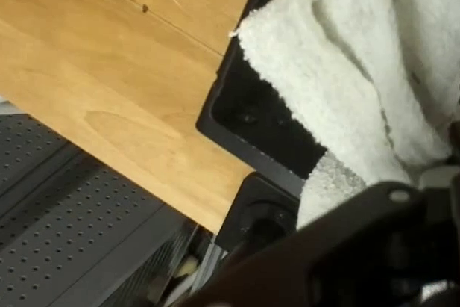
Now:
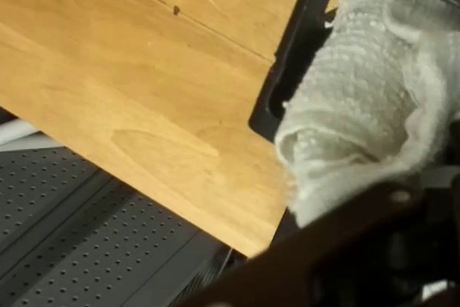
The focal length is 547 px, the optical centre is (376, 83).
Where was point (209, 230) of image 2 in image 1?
[173, 203]
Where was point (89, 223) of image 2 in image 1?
[62, 188]
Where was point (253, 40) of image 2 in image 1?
[214, 40]
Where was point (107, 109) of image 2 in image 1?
[80, 92]
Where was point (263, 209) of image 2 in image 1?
[220, 187]
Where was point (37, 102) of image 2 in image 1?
[16, 82]
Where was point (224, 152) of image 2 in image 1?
[186, 135]
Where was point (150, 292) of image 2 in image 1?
[120, 255]
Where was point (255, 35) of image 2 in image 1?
[214, 35]
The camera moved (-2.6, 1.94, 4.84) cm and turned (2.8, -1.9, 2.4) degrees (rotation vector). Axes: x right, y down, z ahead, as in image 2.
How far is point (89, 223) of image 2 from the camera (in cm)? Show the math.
Same point in image 1: (62, 188)
Lens distortion: small
Corrected for the turn = (62, 188) rotated by (-2.8, 1.9, -2.4) degrees = (88, 226)
Parallax in y = 226 - 223 = 3 px, too small to triangulate
Depth by eye ≈ 102.4 cm
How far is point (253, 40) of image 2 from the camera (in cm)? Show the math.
Same point in image 1: (214, 40)
Lens distortion: small
Corrected for the turn = (214, 40) rotated by (-2.8, 1.9, -2.4) degrees = (233, 73)
Parallax in y = 73 - 40 = 33 px
Pixels from centre = 73 - 83 = -10 px
Depth = (focal length * move down - pixels from centre * move ahead) / parallax = (547 * 1.94 - (-10) * 4.84) / 33 = (1061.18 - (-48.4)) / 33 = 1109.58 / 33 = 33.6 cm
